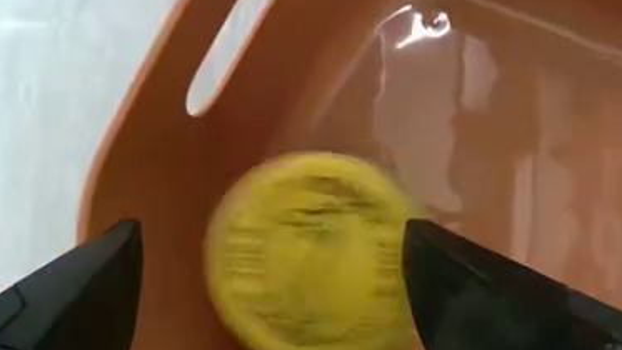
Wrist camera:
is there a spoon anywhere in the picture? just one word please no
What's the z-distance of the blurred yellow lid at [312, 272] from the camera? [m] 0.128 m
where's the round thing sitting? it's in the orange-brown plastic container.
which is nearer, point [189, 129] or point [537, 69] point [189, 129]
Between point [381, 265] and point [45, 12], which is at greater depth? point [45, 12]
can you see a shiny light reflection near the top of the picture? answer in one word yes
